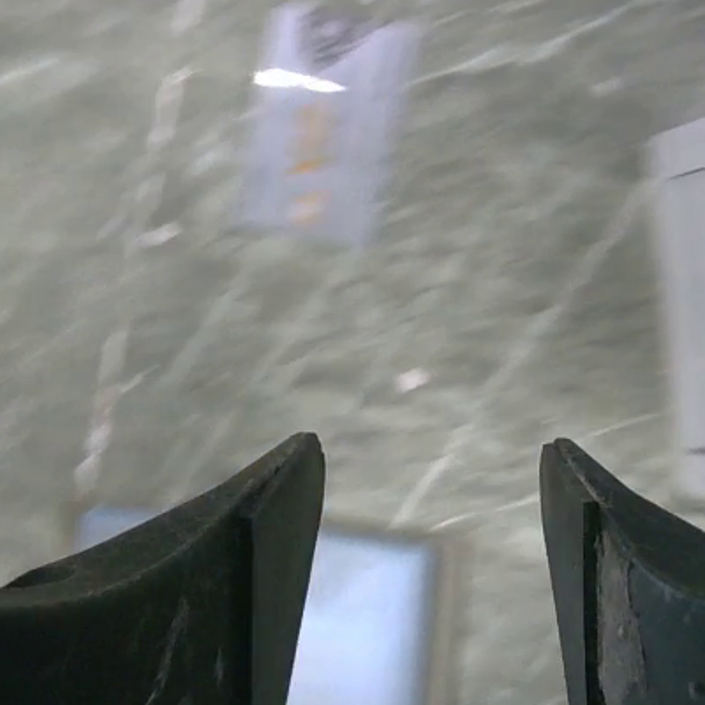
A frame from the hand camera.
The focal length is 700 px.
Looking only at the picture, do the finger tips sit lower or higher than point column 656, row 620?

higher

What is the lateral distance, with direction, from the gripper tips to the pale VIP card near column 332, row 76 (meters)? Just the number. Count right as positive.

-0.045

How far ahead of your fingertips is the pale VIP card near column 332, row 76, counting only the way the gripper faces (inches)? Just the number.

6.7

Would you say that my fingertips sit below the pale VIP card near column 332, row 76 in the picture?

yes

